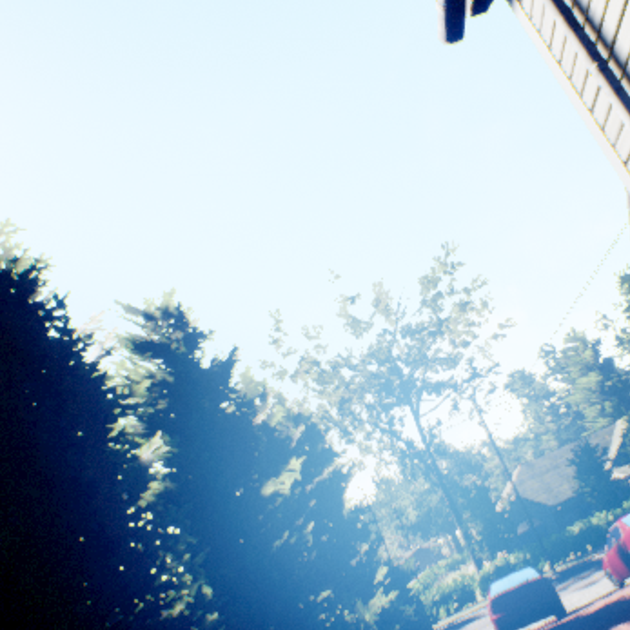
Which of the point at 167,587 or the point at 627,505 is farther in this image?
the point at 627,505

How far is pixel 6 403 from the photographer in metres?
7.13

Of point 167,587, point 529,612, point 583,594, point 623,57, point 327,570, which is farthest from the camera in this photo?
point 583,594

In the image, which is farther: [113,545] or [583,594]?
[583,594]

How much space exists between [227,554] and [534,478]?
143ft

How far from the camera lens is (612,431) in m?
49.4

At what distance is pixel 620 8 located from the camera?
11.3 feet

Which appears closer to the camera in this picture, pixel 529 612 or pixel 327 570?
pixel 529 612

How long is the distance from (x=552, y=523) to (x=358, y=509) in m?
28.4

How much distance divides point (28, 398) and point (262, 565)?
609 cm

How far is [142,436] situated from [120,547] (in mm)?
6597

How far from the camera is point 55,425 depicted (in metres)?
7.51

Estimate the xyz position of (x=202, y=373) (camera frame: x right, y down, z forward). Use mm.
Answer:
(-2373, 1362, 13284)

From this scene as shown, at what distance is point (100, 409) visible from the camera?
23.6ft

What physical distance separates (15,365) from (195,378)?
5823mm

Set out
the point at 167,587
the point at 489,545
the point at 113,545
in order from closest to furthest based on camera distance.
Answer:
the point at 113,545 → the point at 167,587 → the point at 489,545

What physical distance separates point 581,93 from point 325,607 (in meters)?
10.7

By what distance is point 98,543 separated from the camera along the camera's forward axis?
6.43 meters

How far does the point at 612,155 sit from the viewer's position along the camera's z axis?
13.4ft

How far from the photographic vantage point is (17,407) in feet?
24.3

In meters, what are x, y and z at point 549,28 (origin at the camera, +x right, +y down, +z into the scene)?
(1.79, -2.15, 4.37)

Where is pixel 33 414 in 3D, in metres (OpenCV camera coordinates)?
(-3.34, 1.27, 7.64)

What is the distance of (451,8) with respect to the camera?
17.2 feet
